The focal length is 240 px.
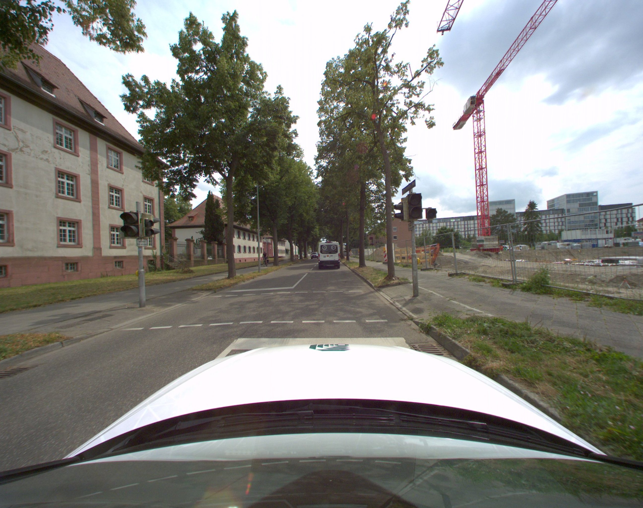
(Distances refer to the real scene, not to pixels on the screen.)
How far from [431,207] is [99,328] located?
9.24 metres

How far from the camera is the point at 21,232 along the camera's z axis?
14.2m

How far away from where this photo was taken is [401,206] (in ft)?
23.7

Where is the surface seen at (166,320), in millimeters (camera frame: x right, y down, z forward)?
(-4112, 1726, 6198)

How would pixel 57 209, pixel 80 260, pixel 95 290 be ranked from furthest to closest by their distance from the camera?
pixel 80 260, pixel 57 209, pixel 95 290

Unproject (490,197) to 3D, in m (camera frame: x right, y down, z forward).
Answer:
(44.32, -14.74, 64.88)

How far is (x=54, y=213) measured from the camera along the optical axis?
16.0 metres

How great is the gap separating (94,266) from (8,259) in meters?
4.99

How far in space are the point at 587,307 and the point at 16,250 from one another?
2505 centimetres

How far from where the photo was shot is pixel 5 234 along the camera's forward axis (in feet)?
45.1

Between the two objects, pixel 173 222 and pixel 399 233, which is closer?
pixel 173 222

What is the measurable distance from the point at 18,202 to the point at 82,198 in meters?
3.84

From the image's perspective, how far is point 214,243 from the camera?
1516 inches

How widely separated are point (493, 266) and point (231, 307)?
45.8 m

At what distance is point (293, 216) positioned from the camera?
37420 millimetres

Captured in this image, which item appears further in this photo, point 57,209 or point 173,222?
point 173,222

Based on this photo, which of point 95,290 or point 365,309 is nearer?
point 365,309

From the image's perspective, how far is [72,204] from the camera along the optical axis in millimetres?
17125

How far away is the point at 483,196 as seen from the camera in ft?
213

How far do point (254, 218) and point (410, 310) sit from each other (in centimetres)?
2358

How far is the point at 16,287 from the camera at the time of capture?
13.9 metres

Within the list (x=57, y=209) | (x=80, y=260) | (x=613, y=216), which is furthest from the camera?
(x=80, y=260)

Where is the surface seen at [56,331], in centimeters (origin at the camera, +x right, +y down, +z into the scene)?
(-552, 160, 492)
